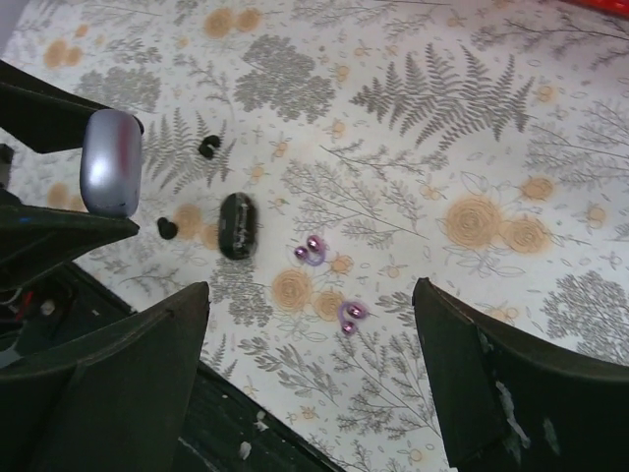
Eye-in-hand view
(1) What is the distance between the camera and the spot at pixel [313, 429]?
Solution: 0.340m
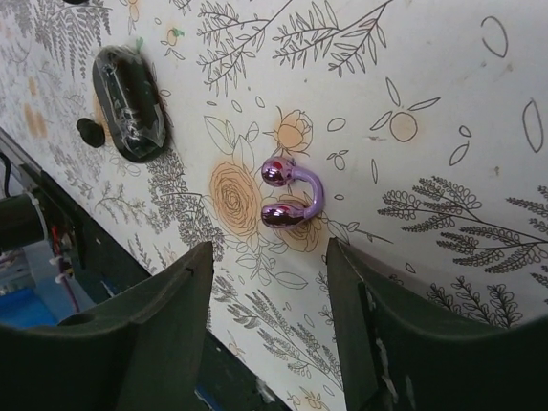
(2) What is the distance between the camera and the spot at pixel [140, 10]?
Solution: 0.204m
